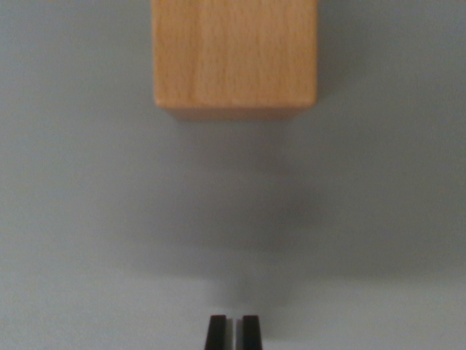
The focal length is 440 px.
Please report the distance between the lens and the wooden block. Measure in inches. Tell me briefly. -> About 4.6 inches.
